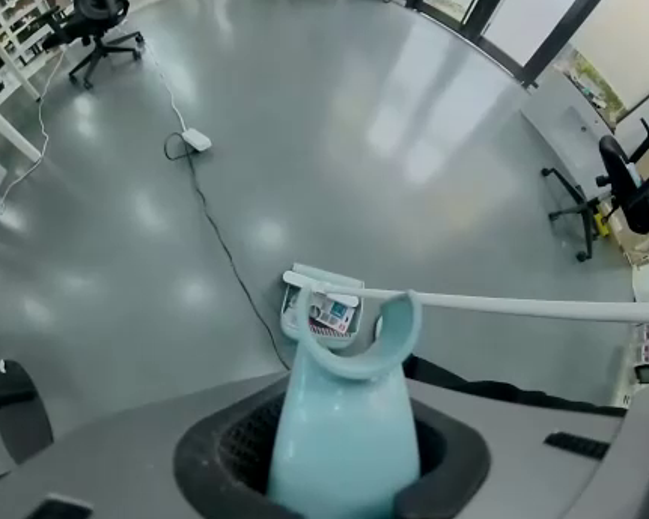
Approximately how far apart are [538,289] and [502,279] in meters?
0.31

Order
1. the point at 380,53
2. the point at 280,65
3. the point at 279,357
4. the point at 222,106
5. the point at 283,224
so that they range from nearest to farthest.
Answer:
the point at 279,357, the point at 283,224, the point at 222,106, the point at 280,65, the point at 380,53

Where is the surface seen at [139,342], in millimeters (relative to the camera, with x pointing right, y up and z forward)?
(-658, -292, 652)

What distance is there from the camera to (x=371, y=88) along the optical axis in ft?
3.90

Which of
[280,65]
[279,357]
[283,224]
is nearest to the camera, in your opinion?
[279,357]

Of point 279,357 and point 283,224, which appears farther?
point 283,224

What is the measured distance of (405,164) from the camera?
3.339 ft

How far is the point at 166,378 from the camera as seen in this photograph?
2.090 feet

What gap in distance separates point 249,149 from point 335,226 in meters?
0.52

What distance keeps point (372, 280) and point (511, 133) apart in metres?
1.79

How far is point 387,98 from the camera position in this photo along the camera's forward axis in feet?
3.85

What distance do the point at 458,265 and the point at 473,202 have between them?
394 millimetres

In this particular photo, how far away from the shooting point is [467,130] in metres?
1.23

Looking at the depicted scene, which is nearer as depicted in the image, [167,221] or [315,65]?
[167,221]

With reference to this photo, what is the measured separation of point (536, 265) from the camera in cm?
98.9

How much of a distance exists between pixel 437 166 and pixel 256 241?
0.96 m

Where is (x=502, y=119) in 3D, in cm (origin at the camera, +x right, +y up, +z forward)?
(144.8, 115.8, 140.2)

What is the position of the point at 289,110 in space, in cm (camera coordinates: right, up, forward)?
(-17.6, 75.2, 102.2)

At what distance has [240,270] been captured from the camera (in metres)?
0.76

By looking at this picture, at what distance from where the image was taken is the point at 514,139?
134.3 cm

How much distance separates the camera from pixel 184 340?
2.231ft

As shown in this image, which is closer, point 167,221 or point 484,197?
point 167,221

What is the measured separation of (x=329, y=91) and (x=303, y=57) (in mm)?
418
